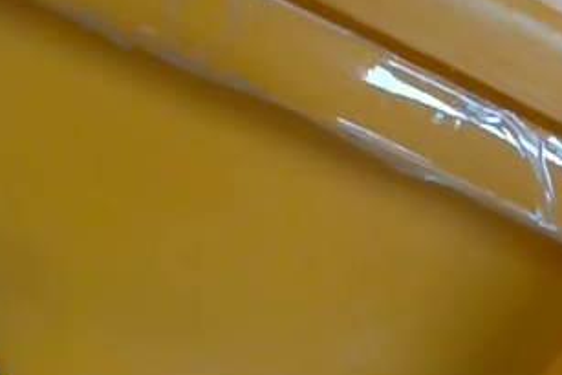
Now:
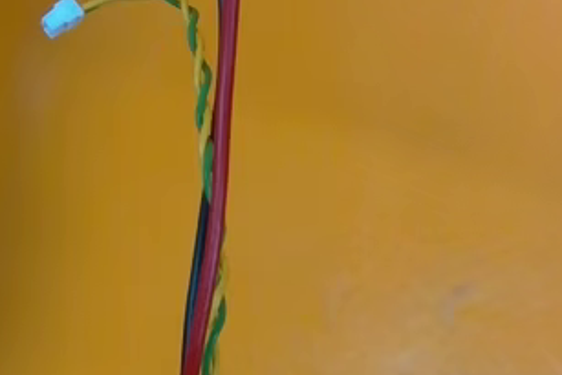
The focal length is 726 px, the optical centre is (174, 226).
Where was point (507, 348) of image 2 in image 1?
out of view
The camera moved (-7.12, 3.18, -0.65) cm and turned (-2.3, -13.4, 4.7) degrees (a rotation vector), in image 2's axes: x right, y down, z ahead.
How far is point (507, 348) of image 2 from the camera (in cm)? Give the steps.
Same point in image 1: out of view, so can't triangulate
Depth by eye ≈ 23.1 cm
